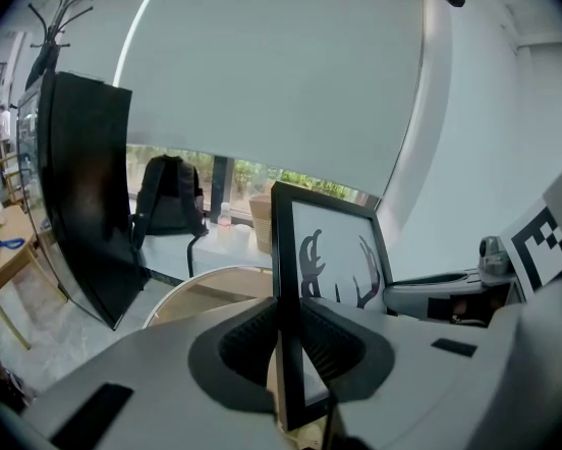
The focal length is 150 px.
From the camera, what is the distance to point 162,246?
0.670 m

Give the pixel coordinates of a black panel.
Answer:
[86,198]

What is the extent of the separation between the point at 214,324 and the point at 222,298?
90.5cm

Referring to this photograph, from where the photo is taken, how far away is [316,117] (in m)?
0.595

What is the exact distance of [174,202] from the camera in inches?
26.06

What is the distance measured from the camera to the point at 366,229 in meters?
0.163

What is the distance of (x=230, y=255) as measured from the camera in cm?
68.4

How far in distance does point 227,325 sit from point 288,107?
76.7 cm

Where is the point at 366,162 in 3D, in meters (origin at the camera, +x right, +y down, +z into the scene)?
(0.422, -0.313, 0.672)

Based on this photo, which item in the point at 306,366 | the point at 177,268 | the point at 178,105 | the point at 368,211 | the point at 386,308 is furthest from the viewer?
the point at 177,268

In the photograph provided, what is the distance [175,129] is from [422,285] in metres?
0.977

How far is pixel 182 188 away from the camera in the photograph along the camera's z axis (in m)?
0.652

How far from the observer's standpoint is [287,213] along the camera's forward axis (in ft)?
0.436

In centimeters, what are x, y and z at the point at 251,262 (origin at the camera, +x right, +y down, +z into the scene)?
(-13.3, 17.0, 68.7)

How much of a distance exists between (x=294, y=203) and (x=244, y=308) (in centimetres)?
9.5

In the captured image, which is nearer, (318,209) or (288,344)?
(288,344)

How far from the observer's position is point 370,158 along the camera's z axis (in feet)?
2.174

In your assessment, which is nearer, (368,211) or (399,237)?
(368,211)
